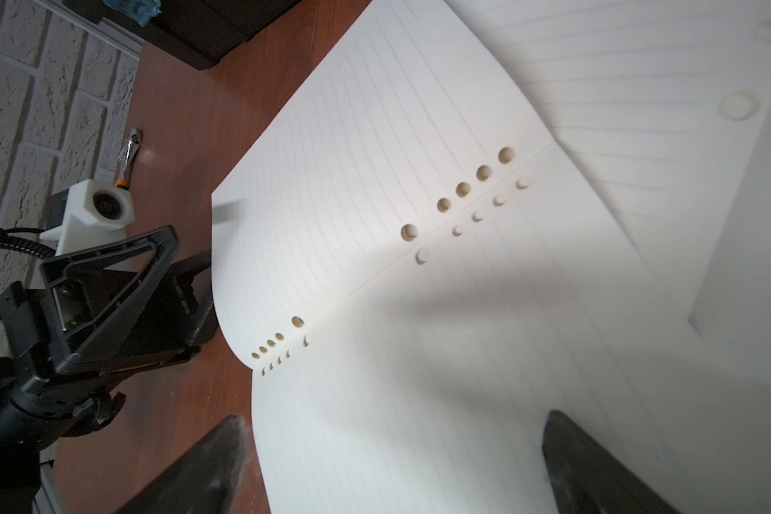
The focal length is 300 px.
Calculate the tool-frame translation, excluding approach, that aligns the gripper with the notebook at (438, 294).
2 cm right and 2 cm up, then it's aligned.

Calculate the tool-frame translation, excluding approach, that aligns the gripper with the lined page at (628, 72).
7 cm right and 10 cm up, then it's aligned.

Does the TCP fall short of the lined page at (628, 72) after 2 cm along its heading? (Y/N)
Y

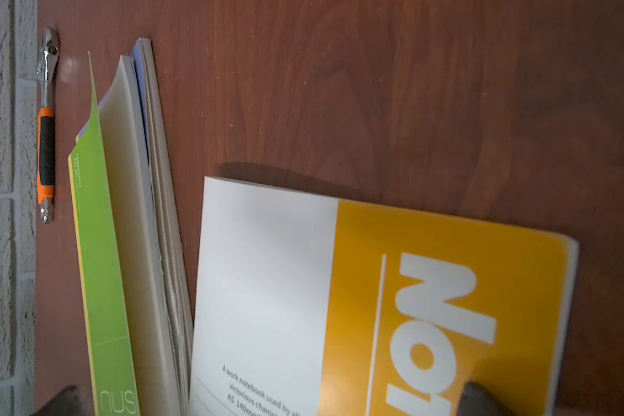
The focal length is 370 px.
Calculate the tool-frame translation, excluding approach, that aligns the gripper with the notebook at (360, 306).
3 cm right and 0 cm up, then it's aligned.

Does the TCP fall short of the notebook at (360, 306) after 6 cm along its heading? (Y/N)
N

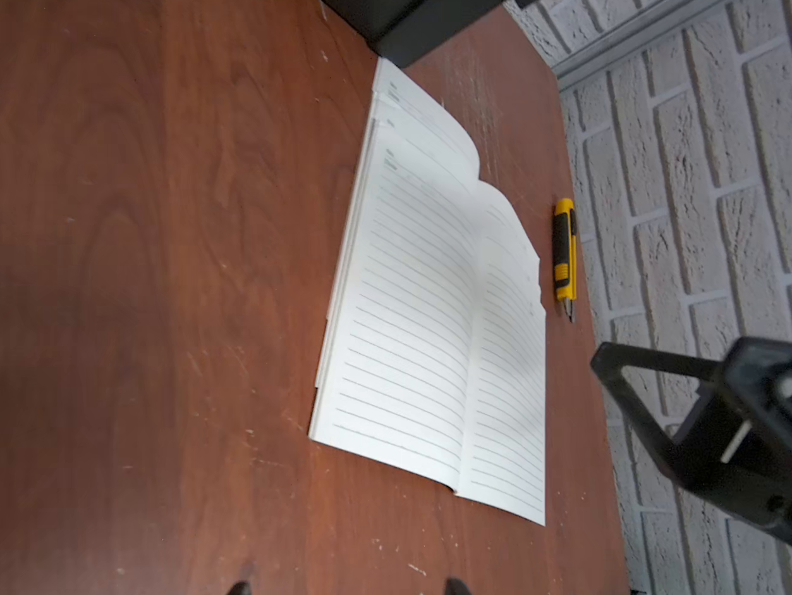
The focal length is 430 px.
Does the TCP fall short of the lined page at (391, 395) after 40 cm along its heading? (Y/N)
N

